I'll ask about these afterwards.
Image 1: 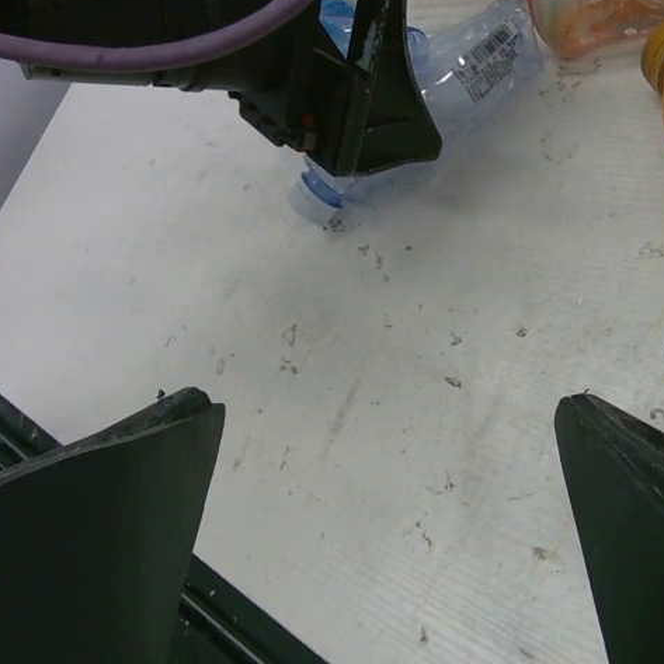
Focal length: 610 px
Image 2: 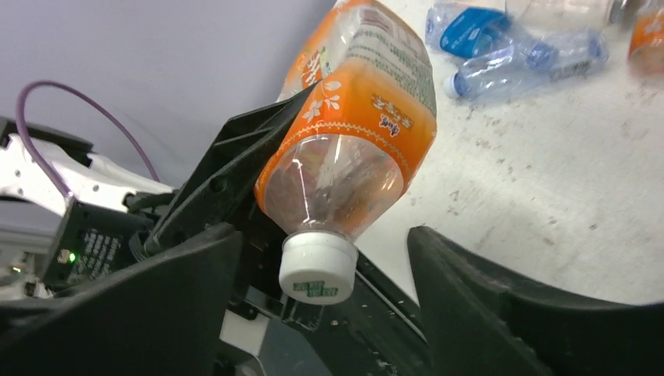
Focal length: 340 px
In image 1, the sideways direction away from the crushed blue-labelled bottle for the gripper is left.
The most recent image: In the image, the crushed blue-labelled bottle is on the right.
